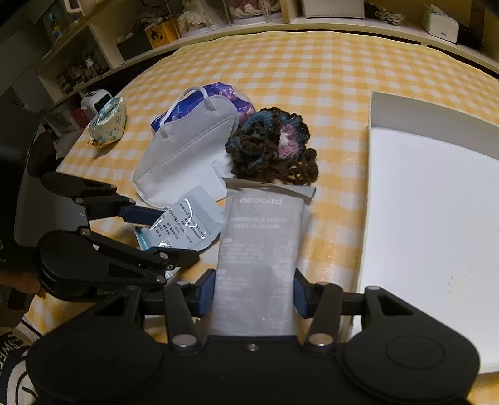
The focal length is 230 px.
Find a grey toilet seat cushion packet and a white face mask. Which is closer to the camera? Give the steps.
Grey toilet seat cushion packet: at (260, 249), depth ~ 13.6 cm
White face mask: at (187, 152), depth ~ 25.3 cm
Depths: 13.6 < 25.3
Closer to the camera: grey toilet seat cushion packet
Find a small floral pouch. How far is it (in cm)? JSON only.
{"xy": [109, 120], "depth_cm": 30.6}
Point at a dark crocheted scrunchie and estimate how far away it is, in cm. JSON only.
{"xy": [271, 146], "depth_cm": 21.6}
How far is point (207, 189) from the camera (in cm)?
25.0
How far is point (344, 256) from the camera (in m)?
0.185
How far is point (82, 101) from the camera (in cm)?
68.0
